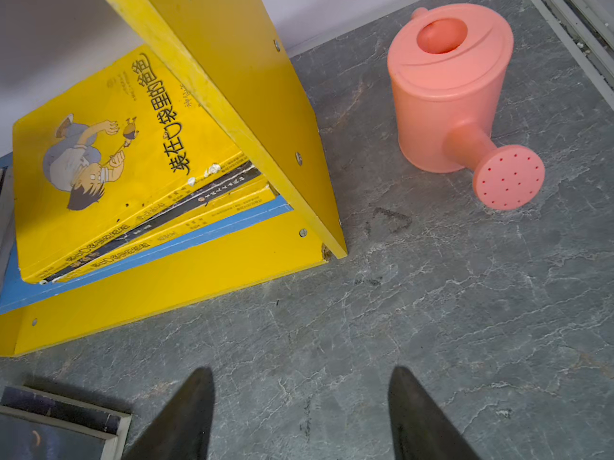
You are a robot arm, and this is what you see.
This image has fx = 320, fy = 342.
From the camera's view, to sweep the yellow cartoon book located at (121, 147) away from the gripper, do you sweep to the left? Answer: yes
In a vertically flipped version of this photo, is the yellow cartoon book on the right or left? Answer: left
